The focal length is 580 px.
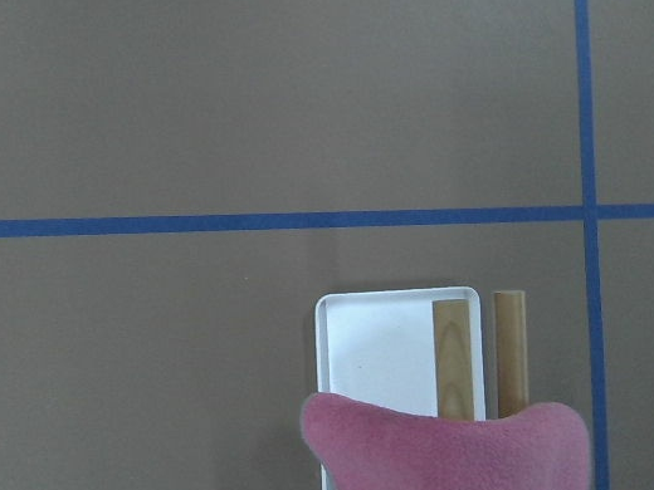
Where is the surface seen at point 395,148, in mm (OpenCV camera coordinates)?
(44, -62, 380)

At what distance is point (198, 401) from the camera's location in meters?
0.350

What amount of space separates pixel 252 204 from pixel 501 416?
18.7cm

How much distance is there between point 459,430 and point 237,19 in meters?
0.275

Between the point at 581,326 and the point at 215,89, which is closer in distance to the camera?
the point at 215,89

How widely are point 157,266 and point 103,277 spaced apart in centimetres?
3.2

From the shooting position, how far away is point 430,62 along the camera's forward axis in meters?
0.388

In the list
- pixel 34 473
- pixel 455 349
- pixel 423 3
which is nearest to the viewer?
pixel 455 349

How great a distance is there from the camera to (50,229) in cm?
34.0

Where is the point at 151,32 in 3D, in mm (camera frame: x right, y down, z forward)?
(-107, -130, 357)

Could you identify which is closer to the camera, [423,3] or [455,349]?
[455,349]

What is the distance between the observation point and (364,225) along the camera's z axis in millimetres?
374

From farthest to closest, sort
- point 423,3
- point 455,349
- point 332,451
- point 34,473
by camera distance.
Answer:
point 423,3
point 34,473
point 332,451
point 455,349

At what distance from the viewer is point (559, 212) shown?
1.309 feet

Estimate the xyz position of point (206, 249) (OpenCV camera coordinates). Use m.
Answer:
(-0.073, 0.003, 0.356)

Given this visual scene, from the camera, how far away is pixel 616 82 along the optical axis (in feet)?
1.350

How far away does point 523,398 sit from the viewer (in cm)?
27.8

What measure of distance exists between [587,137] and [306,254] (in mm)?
210

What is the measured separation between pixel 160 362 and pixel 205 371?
0.027 m

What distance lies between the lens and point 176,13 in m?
0.360

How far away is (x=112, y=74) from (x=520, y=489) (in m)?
0.312

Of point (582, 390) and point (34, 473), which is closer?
point (34, 473)

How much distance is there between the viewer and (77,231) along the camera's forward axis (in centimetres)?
34.3
